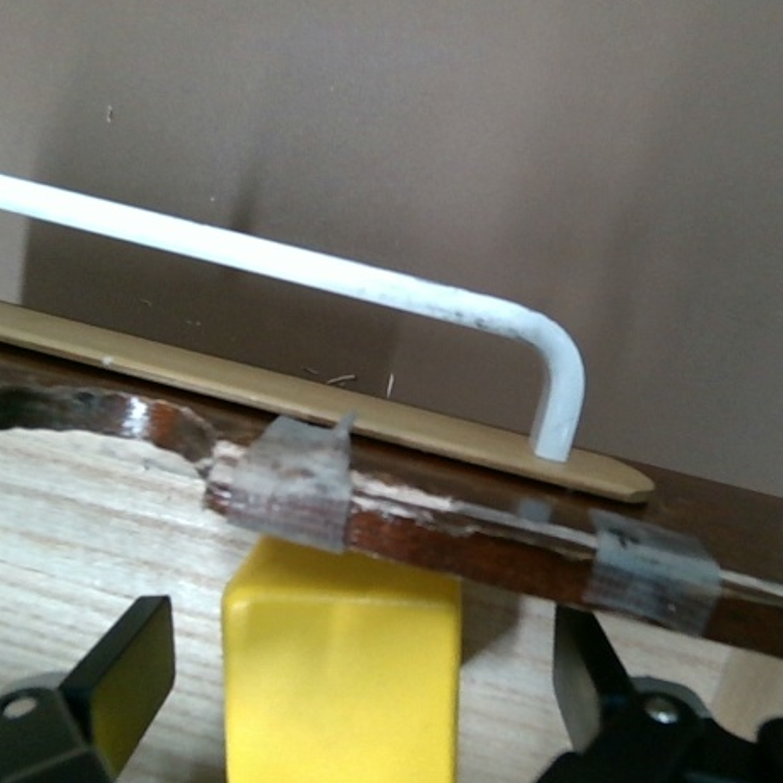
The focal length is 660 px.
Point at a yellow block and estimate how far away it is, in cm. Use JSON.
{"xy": [343, 646], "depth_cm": 13.5}
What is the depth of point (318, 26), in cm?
26.9
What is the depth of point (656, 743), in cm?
9.8
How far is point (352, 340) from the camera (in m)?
0.296
